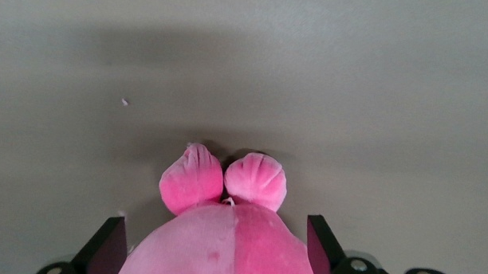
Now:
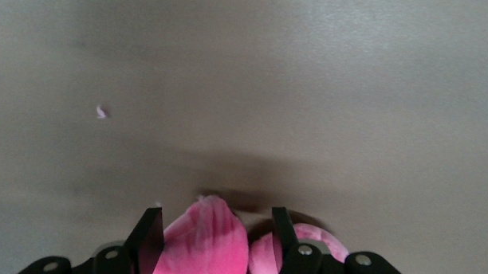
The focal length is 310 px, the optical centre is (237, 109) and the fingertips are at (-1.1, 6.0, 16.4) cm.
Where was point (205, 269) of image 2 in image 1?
[196, 182]
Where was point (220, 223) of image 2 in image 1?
[202, 157]
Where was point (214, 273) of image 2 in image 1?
[202, 183]
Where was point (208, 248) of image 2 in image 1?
[196, 171]
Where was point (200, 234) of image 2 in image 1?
[191, 163]
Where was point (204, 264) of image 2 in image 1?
[195, 179]
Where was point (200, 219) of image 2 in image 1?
[190, 155]
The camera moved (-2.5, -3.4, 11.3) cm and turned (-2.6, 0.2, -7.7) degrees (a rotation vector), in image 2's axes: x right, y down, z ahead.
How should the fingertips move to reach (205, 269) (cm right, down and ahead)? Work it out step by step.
Match in image 1: (196, 182)
Lens distortion: small
Corrected for the turn = (196, 182) rotated by (2.6, -0.2, 7.7) degrees = (187, 161)
Disparity in y = 161 − 269 = -108 px
Pixels from centre = 161 − 109 = 52 px
Depth = (focal length × move down − pixels from centre × move ahead) ÷ disparity = (310 × (-3.4) − 52 × 11.3) ÷ (-108) = (-1054 − 587.6) ÷ (-108) = -1641.6 ÷ (-108) = 15.2 cm
Right of the camera = (x − centre x) × depth ÷ focal length = (205 − 237) × 15.2 ÷ 310 = -1.6 cm
Down from the camera = (y − centre y) × depth ÷ focal length = (269 − 109) × 15.2 ÷ 310 = 7.8 cm
Offset = (right, down, depth) − fingertips = (-1.6, 7.8, 15.2) − (-1.1, 6.0, 16.4) = (-0.5, 1.8, -1.2) cm
Would closing now pinch that exact spot? no
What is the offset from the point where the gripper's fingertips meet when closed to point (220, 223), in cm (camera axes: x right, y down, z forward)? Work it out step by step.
Match in image 1: (202, 157)
Lens distortion: small
Corrected for the turn = (202, 157) rotated by (2.6, -0.2, 7.7) degrees = (196, 138)
Disparity in y = 138 − 223 = -85 px
Pixels from centre = 138 − 109 = 29 px
Depth = (focal length × move down − pixels from centre × move ahead) ÷ disparity = (310 × (-3.4) − 29 × 11.3) ÷ (-85) = (-1054 − 327.7) ÷ (-85) = -1381.7 ÷ (-85) = 16.3 cm
Right of the camera = (x − centre x) × depth ÷ focal length = (220 − 237) × 16.3 ÷ 310 = -0.9 cm
Down from the camera = (y − centre y) × depth ÷ focal length = (223 − 109) × 16.3 ÷ 310 = 6.0 cm
Offset = (right, down, depth) − fingertips = (-0.9, 6.0, 16.3) − (-1.1, 6.0, 16.4) = (0.2, 0.0, -0.1) cm
Would closing now pinch that exact spot? yes
